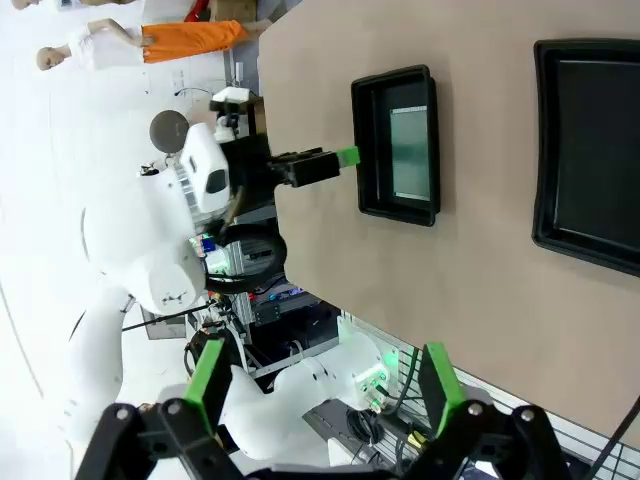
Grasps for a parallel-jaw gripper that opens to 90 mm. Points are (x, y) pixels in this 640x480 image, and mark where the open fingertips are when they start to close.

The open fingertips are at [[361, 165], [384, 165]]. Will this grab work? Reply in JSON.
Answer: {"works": true}

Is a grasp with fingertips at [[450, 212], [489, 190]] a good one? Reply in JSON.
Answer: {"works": false, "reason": "finger_hits_object"}

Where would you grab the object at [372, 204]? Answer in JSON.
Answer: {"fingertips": [[423, 148], [457, 122]]}

